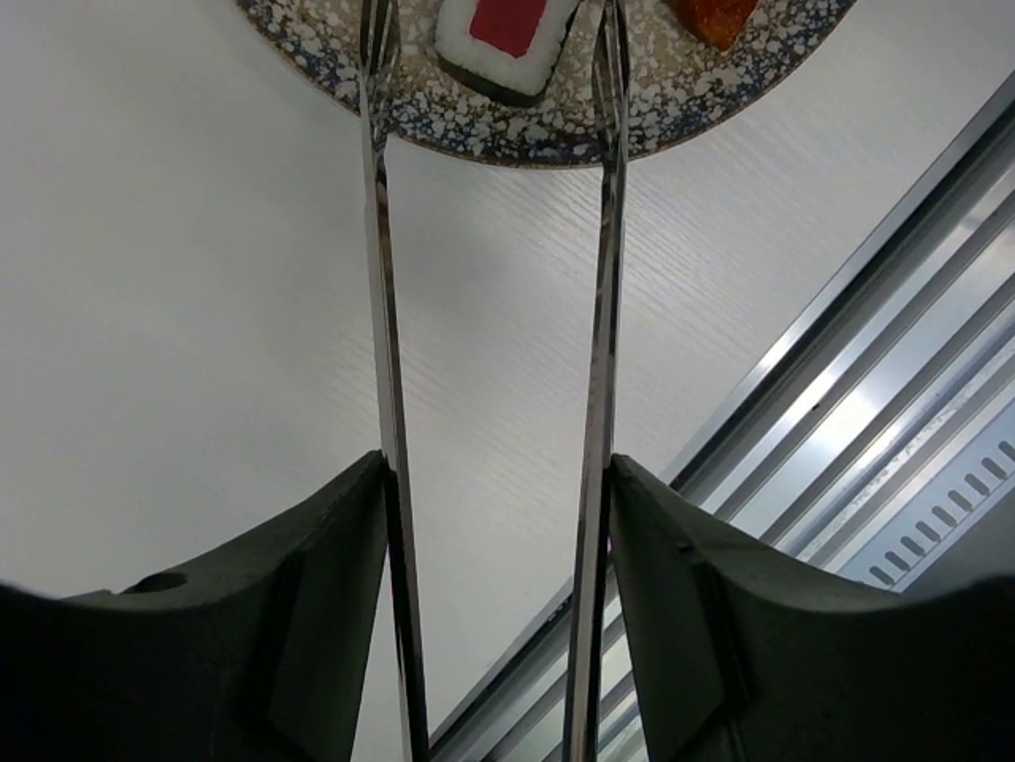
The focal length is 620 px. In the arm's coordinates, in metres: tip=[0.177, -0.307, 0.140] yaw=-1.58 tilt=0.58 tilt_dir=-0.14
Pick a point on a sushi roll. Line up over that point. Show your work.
Sushi roll: at (498, 46)
Spot straight below the gripper: (480, 346)
Gap right in the picture ≈ 0.005 m
Gap up in the picture ≈ 0.111 m
Picture right, in the arm's axes = (cos(yaw), sin(yaw)) = (cos(-1.58), sin(-1.58)) = (-0.009, -1.000)
Picture up, in the arm's axes = (-sin(yaw), cos(yaw)) = (1.000, -0.009)
Move = gap right × picture right + gap up × picture up = 0.005 × (-0.009, -1.000) + 0.111 × (1.000, -0.009) = (0.111, -0.006) m
Goal = tip + move = (0.177, -0.307) + (0.111, -0.006) = (0.288, -0.313) m
Length of the move = √(0.111² + (-0.006)²) = 0.111 m
Lined up already (within 0.02 m)? 0.111 ≥ 0.02, so no
